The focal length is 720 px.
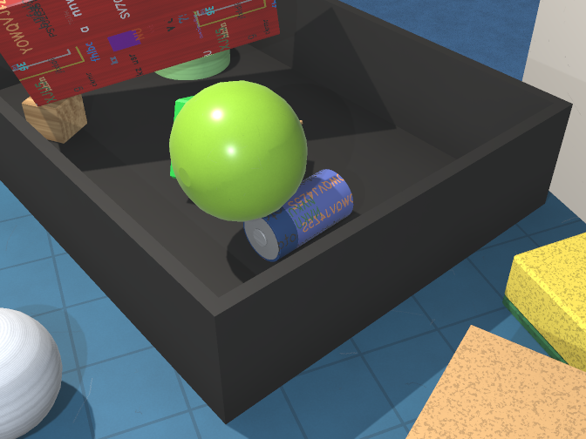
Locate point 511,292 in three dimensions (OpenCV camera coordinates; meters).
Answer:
(0.118, 0.039, 0.393)

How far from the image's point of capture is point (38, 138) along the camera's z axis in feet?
1.309

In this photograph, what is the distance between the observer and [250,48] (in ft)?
2.106

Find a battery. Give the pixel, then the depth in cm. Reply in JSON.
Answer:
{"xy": [301, 216], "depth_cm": 41.7}

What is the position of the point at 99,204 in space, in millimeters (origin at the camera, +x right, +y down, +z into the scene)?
(-94, -7, 354)

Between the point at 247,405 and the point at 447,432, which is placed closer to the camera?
the point at 447,432

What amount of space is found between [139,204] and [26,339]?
167 mm

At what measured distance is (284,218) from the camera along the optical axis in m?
0.411

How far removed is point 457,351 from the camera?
0.930ft

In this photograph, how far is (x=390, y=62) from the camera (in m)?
0.519

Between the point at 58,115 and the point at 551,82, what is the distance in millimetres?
663

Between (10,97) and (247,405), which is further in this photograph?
(10,97)

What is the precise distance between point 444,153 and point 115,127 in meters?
0.243

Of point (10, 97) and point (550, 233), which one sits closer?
point (550, 233)

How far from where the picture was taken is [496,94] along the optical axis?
0.458m

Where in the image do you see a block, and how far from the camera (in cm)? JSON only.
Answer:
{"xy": [57, 118], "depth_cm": 51.0}

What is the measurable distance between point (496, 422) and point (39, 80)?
1.222 ft

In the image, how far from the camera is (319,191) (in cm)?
42.8

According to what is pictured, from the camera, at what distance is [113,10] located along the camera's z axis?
1.487ft
